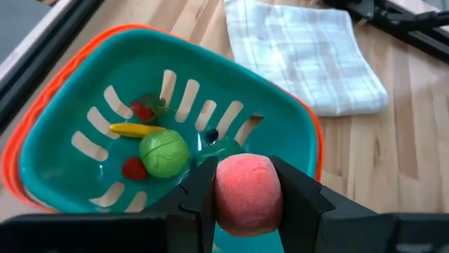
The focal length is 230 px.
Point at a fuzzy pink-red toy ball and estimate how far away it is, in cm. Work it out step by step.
Position in the image: (248, 192)
Edge pixels: (244, 154), (252, 235)
Span in the image = √((252 - 244)² + (235 - 154)²) = 81 px
Real span ≈ 3.0 cm
Depth = focal length · real span / span in the image = 230 · 3.0 / 81 = 8.5 cm
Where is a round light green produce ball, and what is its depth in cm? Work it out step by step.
Position in the image: (164, 151)
Edge pixels: (154, 131), (175, 175)
Span in the image = √((175 - 154)² + (175 - 131)²) = 49 px
Real span ≈ 4.9 cm
Depth = focal length · real span / span in the image = 230 · 4.9 / 49 = 23.0 cm
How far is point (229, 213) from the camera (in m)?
0.08
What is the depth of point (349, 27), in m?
0.40
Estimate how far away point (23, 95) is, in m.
0.24
